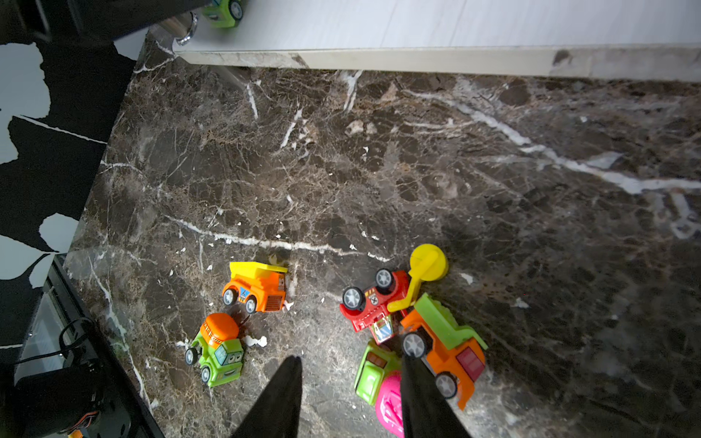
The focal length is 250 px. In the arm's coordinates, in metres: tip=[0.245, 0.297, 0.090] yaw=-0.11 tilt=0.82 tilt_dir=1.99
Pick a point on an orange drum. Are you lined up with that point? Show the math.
Orange drum: pixel (221, 326)
Going straight down, the gripper lands at: (396, 337)
Error right in the image ≈ -0.157 m
Error up in the image ≈ -0.006 m (measured parallel to the ground, though from here the point appears above the landing spot)
Image right, in the arm's axes = (cos(yaw), sin(yaw)) = (cos(-0.11), sin(-0.11)) = (0.994, -0.110)
Image up, in the arm's axes = (-sin(yaw), cos(yaw)) = (0.110, 0.994)
Move = error right × image right + error up × image up = -0.157 × (0.994, -0.110) + (-0.006) × (0.110, 0.994) = (-0.157, 0.011) m
Goal = tip + move = (0.245, 0.297) + (-0.157, 0.011) = (0.088, 0.308) m
Length of the move = √((-0.157)² + 0.011²) = 0.157 m
Lined up (within 0.02 m)? 0.157 ≥ 0.02, so no
